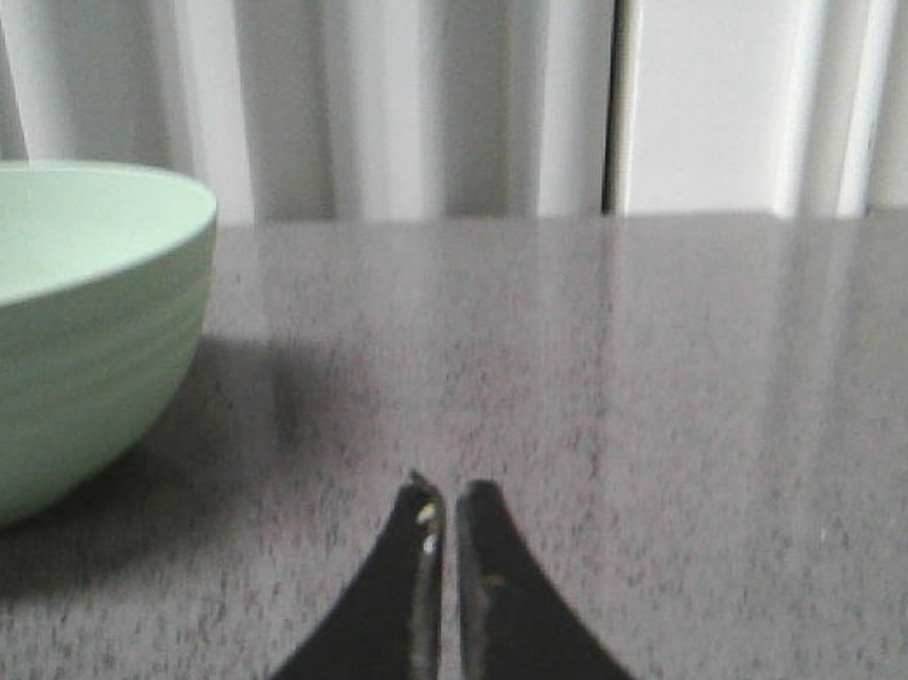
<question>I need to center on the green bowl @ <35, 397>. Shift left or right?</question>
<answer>Left</answer>
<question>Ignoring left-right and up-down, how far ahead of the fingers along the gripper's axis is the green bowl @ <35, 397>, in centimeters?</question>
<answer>11.1 cm</answer>
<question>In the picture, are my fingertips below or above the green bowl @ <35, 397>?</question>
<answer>Below</answer>
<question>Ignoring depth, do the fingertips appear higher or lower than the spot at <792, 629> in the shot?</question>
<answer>Higher</answer>
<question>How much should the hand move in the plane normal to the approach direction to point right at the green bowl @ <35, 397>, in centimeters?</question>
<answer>Left by 11.0 cm, then down by 3.2 cm</answer>
